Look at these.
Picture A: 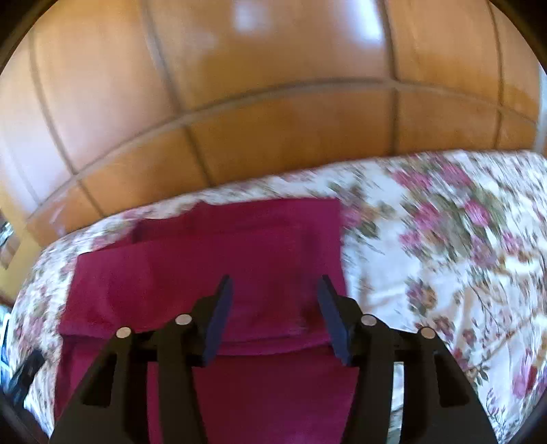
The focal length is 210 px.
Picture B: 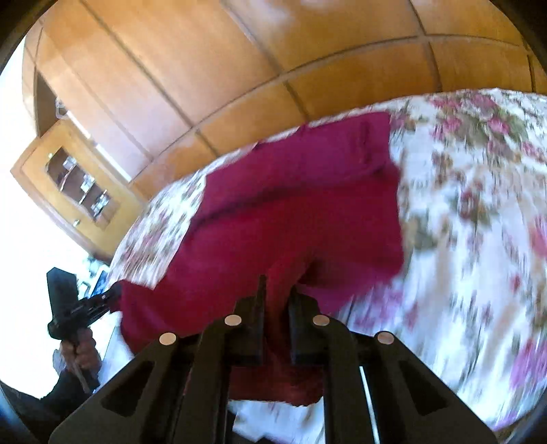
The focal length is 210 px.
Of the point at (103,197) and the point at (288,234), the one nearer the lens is the point at (288,234).
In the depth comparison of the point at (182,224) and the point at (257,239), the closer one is the point at (257,239).
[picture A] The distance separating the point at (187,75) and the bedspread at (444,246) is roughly 448 mm.
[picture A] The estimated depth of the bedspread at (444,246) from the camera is 184 mm.
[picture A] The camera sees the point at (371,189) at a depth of 264 mm.
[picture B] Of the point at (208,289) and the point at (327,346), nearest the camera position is the point at (327,346).
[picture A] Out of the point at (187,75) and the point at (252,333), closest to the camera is the point at (252,333).
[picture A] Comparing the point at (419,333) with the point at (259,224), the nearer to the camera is the point at (419,333).
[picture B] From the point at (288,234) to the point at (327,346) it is 212 mm.
